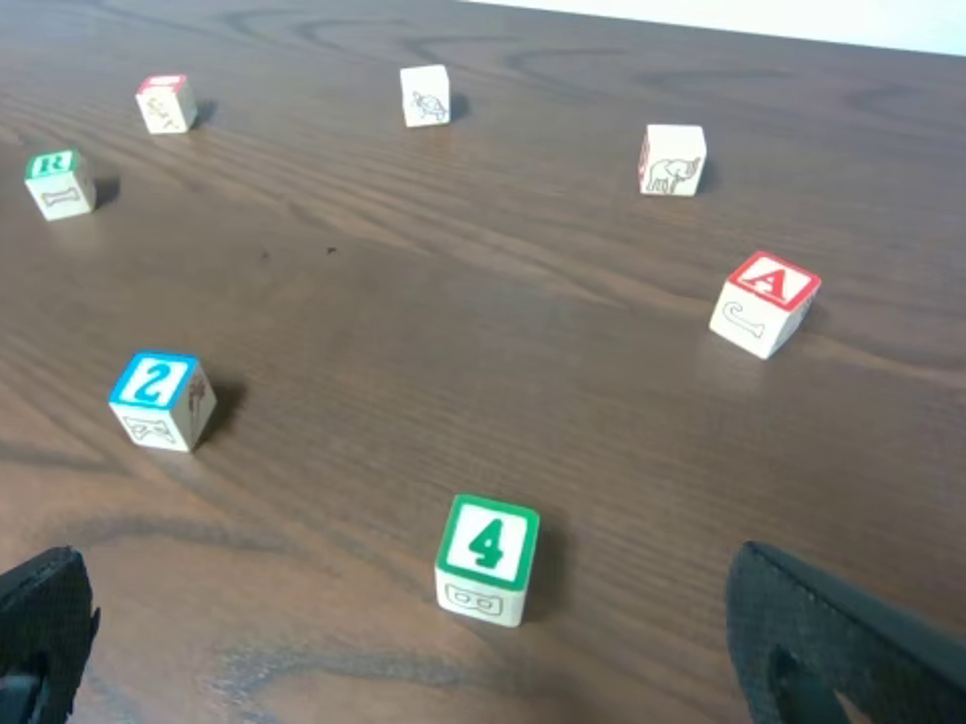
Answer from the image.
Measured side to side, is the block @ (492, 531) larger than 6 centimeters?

nope

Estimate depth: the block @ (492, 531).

~21.7 centimeters

